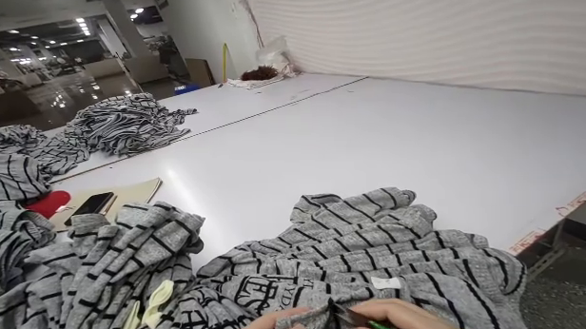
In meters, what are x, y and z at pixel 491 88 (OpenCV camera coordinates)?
(0.771, -0.399, 1.165)

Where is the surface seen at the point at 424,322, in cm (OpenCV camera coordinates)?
(10.5, 16.8, 25.2)

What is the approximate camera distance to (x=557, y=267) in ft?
4.443

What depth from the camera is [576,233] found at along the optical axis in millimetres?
1490

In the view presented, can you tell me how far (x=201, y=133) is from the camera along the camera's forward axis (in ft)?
4.744

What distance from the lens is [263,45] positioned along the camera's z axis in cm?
229.9

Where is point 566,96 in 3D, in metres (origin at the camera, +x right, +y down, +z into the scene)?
(0.975, -0.329, 1.076)

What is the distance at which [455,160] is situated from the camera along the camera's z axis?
4.401 ft

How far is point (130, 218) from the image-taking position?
411 mm

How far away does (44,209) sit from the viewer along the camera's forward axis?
3.286 feet

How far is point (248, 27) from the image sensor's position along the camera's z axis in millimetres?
2282

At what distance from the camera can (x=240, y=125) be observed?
4.875 ft
